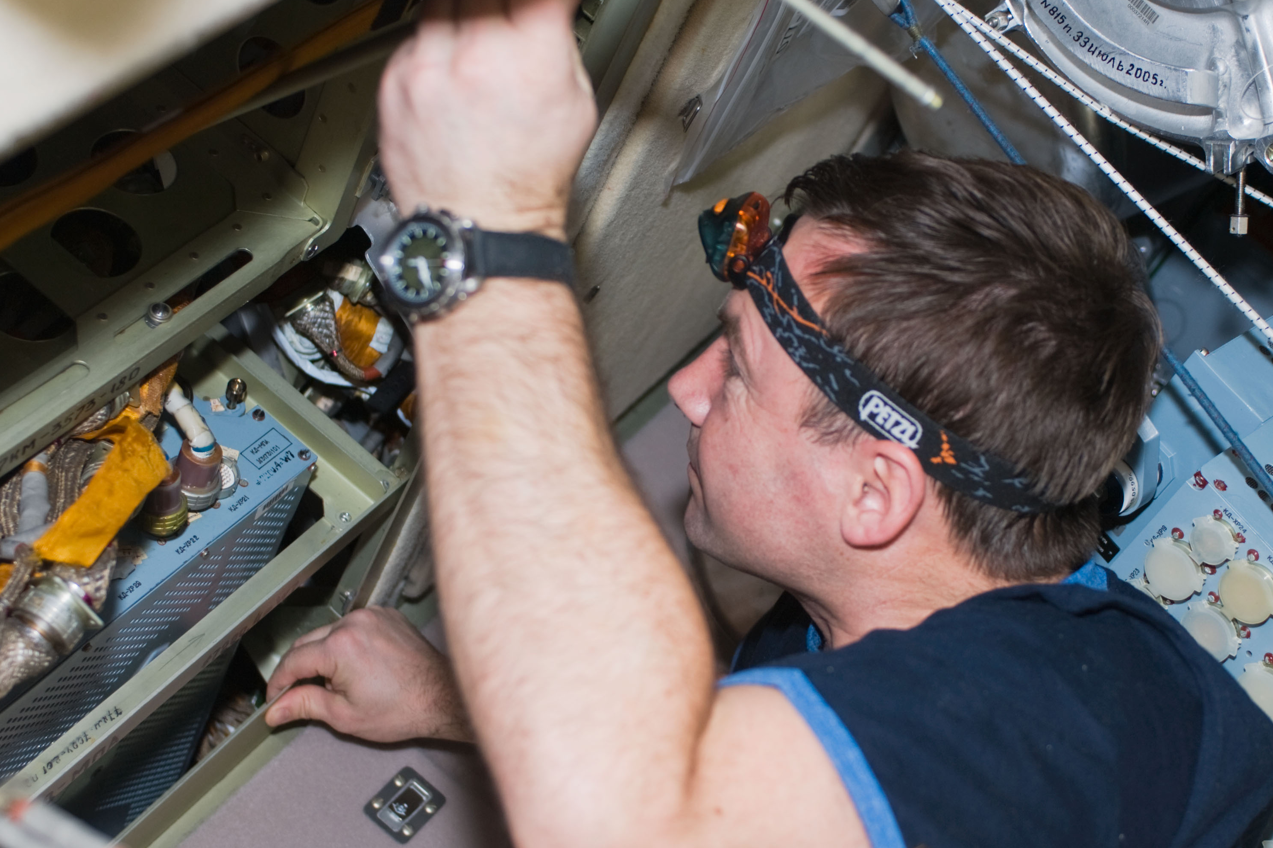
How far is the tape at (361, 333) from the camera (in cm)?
170.0
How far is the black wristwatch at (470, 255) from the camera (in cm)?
89.0
